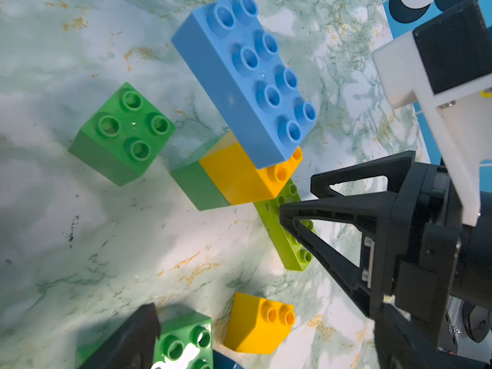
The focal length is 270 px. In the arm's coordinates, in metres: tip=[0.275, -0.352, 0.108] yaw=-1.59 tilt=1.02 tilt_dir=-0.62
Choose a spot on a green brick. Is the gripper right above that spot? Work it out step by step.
Green brick: pixel (196, 188)
Spot straight below the gripper: (154, 295)
Gap right in the image ≈ 0.012 m
Gap up in the image ≈ 0.057 m
Image right, in the arm's axes = (cos(yaw), sin(yaw)) = (cos(-1.59), sin(-1.59)) = (-0.019, -1.000)
Image up, in the arm's axes = (-sin(yaw), cos(yaw)) = (1.000, -0.019)
Move = gap right * image right + gap up * image up = 0.012 * (-0.019, -1.000) + 0.057 * (1.000, -0.019) = (0.057, -0.013) m
Goal = tip + move = (0.275, -0.352) + (0.057, -0.013) = (0.332, -0.365) m
Distance to move = sqrt(0.057^2 + (-0.013)^2) = 0.058 m
Lined up (within 0.02 m)? 0.058 >= 0.02, so no
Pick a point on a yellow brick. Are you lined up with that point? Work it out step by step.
Yellow brick: pixel (237, 180)
Spot straight below the gripper: (154, 295)
Gap right in the image ≈ 0.012 m
Gap up in the image ≈ 0.054 m
Image right, in the arm's axes = (cos(yaw), sin(yaw)) = (cos(-1.59), sin(-1.59)) = (-0.019, -1.000)
Image up, in the arm's axes = (-sin(yaw), cos(yaw)) = (1.000, -0.019)
Move = gap right * image right + gap up * image up = 0.012 * (-0.019, -1.000) + 0.054 * (1.000, -0.019) = (0.054, -0.013) m
Goal = tip + move = (0.275, -0.352) + (0.054, -0.013) = (0.329, -0.365) m
Distance to move = sqrt(0.054^2 + (-0.013)^2) = 0.056 m
Lined up (within 0.02 m)? 0.056 >= 0.02, so no
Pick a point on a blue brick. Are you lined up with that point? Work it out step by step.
Blue brick: pixel (245, 72)
Spot straight below the gripper: (154, 295)
Gap right in the image ≈ -0.017 m, after correcting for the viewing angle (in raw pixels, the point is right of the landing spot)
Gap up in the image ≈ 0.081 m
Image right, in the arm's axes = (cos(yaw), sin(yaw)) = (cos(-1.59), sin(-1.59)) = (-0.019, -1.000)
Image up, in the arm's axes = (-sin(yaw), cos(yaw)) = (1.000, -0.019)
Move = gap right * image right + gap up * image up = -0.017 * (-0.019, -1.000) + 0.081 * (1.000, -0.019) = (0.081, 0.015) m
Goal = tip + move = (0.275, -0.352) + (0.081, 0.015) = (0.356, -0.337) m
Distance to move = sqrt(0.081^2 + 0.015^2) = 0.082 m
Lined up (within 0.02 m)? 0.082 >= 0.02, so no
